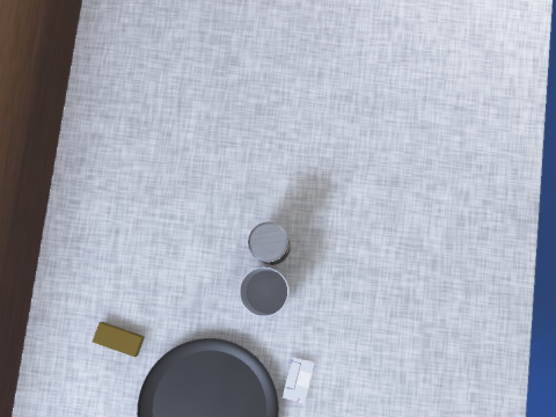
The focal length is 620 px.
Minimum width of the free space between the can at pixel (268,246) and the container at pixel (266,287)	0.8 centimeters
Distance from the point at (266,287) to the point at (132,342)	25.4 centimeters
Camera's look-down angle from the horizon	82°
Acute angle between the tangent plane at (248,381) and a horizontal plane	0°
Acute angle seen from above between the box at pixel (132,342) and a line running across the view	19°
